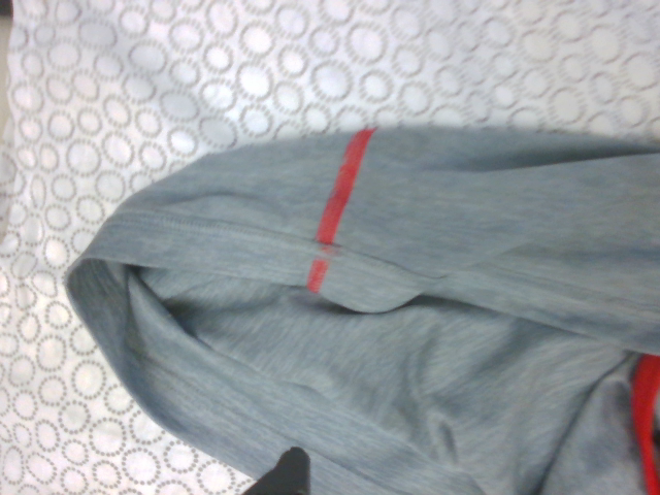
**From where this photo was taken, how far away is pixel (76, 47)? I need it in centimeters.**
Around 29.7 cm.

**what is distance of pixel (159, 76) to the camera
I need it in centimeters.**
It's 29.8 cm away.

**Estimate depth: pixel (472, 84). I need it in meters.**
The camera is 0.298 m from pixel (472, 84).

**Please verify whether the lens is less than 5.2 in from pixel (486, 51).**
no

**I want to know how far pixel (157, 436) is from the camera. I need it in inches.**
I'd say 11.5 in.

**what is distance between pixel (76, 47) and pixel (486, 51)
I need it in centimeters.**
Close to 19.3 cm.

